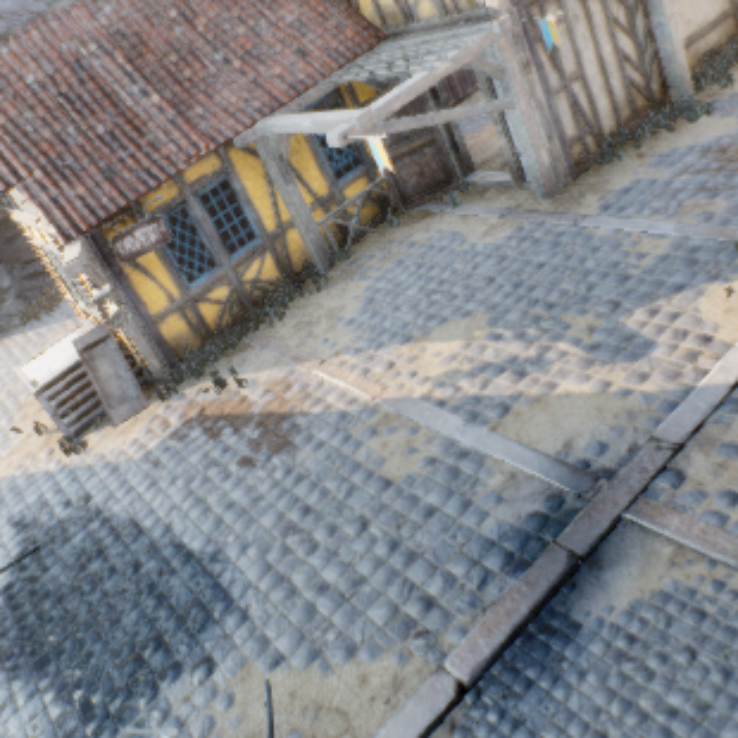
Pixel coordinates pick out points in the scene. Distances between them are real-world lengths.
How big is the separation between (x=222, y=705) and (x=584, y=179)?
9.21m

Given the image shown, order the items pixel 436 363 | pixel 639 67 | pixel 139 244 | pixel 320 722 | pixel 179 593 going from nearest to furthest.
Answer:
pixel 320 722, pixel 179 593, pixel 436 363, pixel 139 244, pixel 639 67

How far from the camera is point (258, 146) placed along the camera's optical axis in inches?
473

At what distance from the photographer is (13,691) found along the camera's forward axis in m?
8.08

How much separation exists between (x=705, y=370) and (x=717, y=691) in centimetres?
330

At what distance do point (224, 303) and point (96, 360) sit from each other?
2.38m

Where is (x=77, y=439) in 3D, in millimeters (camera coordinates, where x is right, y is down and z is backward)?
(-4705, 1086, -11942)

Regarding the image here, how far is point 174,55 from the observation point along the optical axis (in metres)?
11.9

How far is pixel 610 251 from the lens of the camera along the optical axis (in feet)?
33.9

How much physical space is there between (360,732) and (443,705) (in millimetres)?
703

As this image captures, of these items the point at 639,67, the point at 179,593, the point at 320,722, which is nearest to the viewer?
the point at 320,722

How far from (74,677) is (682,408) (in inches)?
257

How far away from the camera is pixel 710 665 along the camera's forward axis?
19.2 feet

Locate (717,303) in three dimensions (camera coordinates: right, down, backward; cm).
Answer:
(370, -77, -872)

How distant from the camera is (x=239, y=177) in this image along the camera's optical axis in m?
12.1

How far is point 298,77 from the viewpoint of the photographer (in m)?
12.1

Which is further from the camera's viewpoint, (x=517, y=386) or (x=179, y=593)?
(x=517, y=386)

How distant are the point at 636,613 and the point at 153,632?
4.62 metres

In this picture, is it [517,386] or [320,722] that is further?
[517,386]

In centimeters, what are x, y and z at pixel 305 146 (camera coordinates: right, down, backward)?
(-113, -387, -1272)

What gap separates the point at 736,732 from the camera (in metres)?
5.48

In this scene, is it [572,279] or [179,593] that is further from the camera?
[572,279]

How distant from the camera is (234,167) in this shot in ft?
39.4
